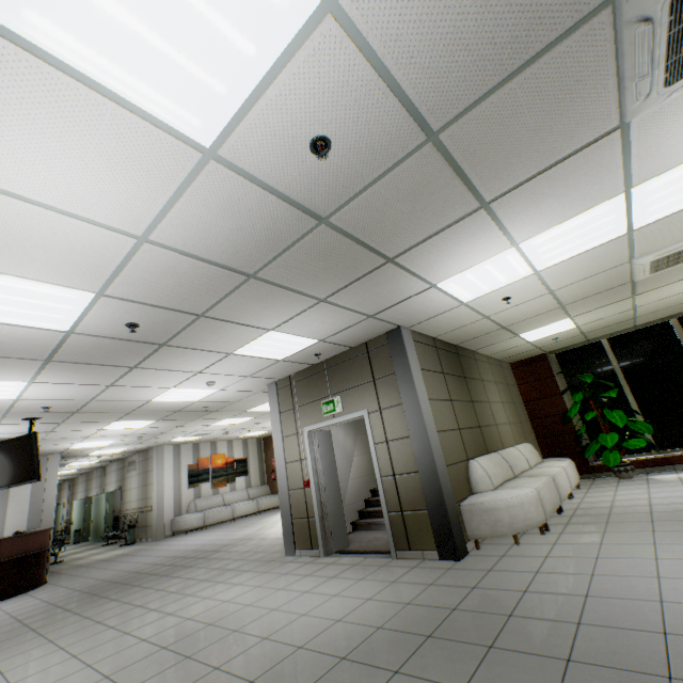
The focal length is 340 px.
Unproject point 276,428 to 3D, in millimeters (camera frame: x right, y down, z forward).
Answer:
(-1326, 1786, 7012)

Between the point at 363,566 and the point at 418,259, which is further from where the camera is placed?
the point at 363,566

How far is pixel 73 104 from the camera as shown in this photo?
1.68 metres

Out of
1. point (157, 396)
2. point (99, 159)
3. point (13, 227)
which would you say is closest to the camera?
point (99, 159)

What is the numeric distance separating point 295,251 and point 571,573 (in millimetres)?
4161

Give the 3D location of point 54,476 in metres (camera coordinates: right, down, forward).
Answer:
(-9.03, 4.26, 10.77)

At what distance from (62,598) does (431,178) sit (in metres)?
9.17

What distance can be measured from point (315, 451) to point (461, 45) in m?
5.97

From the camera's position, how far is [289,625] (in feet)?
11.2

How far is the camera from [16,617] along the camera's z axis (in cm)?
561

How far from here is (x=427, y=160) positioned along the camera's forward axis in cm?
240

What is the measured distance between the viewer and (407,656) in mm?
2537

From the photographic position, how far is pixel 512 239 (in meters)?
3.62

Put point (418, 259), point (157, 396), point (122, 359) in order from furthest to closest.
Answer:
point (157, 396) → point (122, 359) → point (418, 259)

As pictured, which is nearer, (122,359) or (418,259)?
(418,259)

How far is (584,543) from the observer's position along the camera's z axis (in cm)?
414

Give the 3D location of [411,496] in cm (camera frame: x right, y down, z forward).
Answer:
(101, 225, 494)

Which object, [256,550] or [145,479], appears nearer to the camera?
[256,550]

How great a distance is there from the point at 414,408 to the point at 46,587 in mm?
9194

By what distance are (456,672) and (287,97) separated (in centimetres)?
368

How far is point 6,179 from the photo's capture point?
1990mm

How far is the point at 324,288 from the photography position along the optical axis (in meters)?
3.88

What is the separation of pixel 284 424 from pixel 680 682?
232 inches
